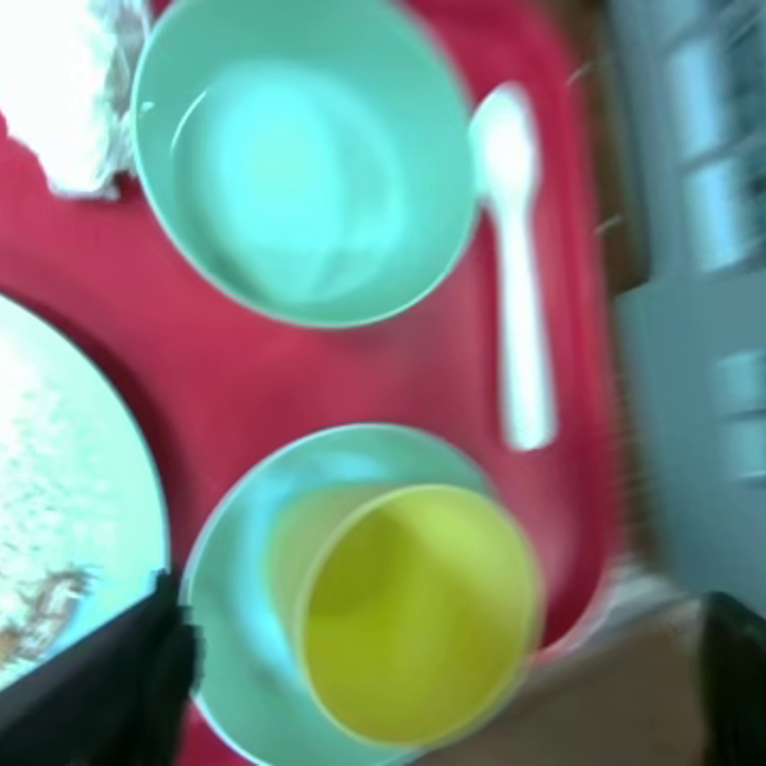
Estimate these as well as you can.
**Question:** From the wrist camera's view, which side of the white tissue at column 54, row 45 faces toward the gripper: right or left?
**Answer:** right

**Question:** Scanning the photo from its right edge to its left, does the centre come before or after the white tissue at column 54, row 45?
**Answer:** before

